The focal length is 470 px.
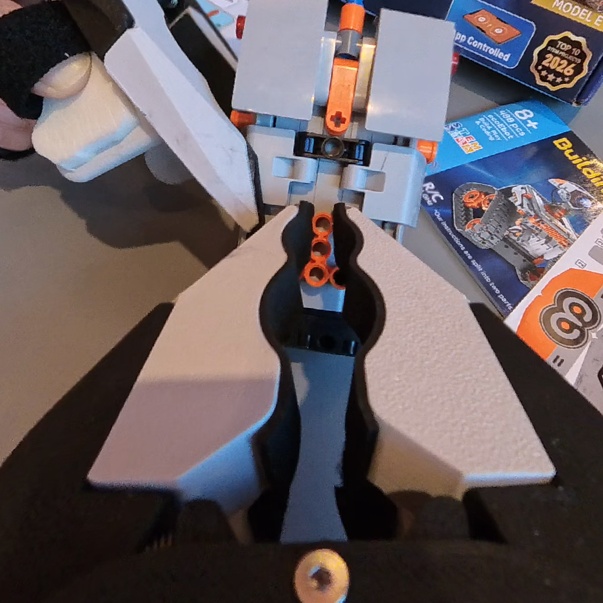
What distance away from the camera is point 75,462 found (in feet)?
0.233

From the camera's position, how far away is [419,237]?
0.749ft

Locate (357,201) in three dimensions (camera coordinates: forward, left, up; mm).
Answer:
(147, -19, 33)

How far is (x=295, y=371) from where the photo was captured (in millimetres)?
193

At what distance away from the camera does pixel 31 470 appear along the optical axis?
7.1 centimetres

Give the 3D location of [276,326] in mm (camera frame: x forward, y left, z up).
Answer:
(99, 5, -4)

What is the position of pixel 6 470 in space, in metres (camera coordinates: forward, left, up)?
(0.071, 0.040, -0.023)

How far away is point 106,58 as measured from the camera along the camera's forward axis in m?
0.131

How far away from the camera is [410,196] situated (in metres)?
0.143

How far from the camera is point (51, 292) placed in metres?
0.202

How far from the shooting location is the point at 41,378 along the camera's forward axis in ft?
0.605

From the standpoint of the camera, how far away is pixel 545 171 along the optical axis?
25.3 cm
